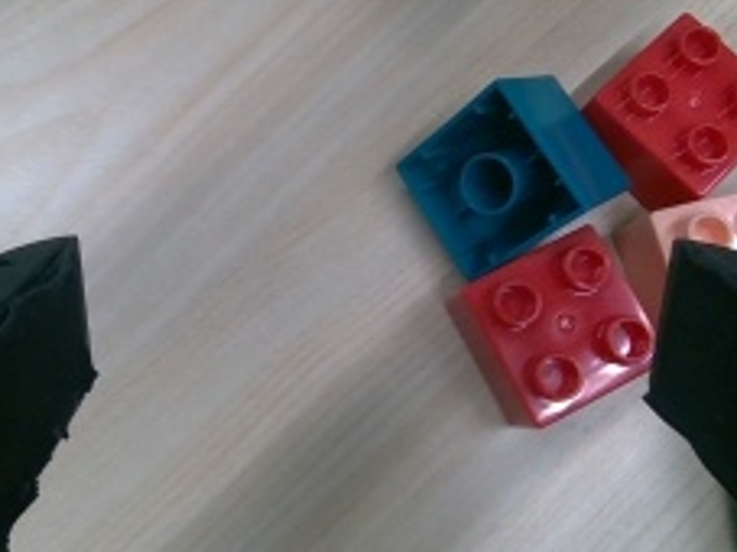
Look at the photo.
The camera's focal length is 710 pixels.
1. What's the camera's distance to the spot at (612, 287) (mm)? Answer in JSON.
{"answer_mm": 147}
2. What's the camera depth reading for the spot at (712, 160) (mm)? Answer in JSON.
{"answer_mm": 151}
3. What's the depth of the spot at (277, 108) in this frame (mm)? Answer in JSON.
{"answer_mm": 170}
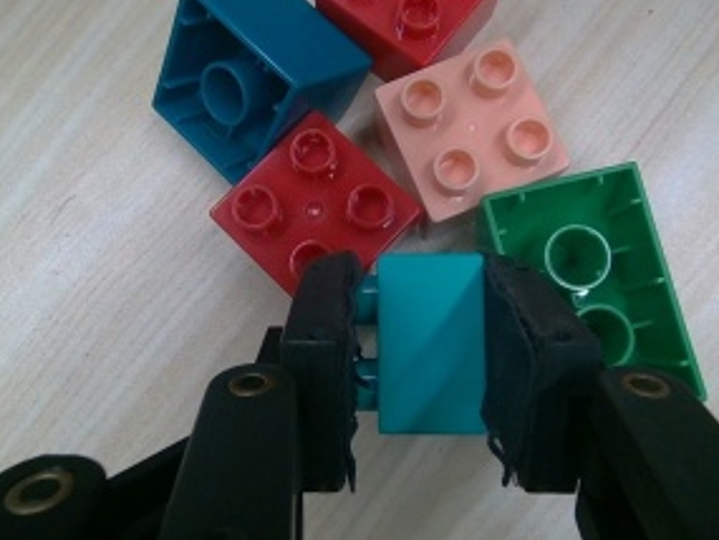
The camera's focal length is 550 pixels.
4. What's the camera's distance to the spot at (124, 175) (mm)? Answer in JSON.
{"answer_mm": 135}
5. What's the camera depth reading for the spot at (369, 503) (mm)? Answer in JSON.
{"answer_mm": 123}
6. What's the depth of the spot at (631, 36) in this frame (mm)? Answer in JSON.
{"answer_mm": 136}
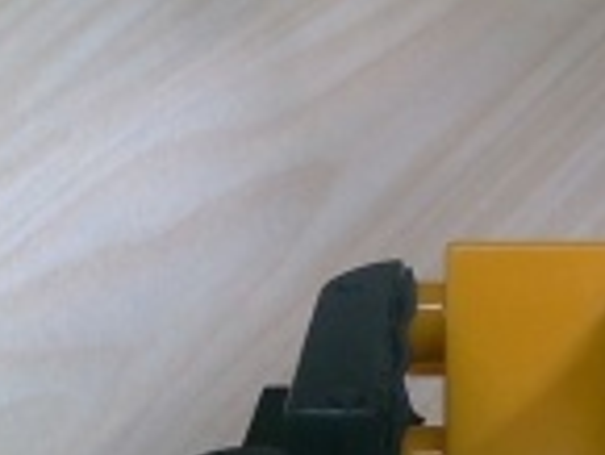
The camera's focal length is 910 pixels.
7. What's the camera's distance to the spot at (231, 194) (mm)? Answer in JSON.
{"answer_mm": 197}
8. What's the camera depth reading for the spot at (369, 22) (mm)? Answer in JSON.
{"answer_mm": 208}
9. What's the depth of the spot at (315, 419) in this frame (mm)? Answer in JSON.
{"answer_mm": 77}
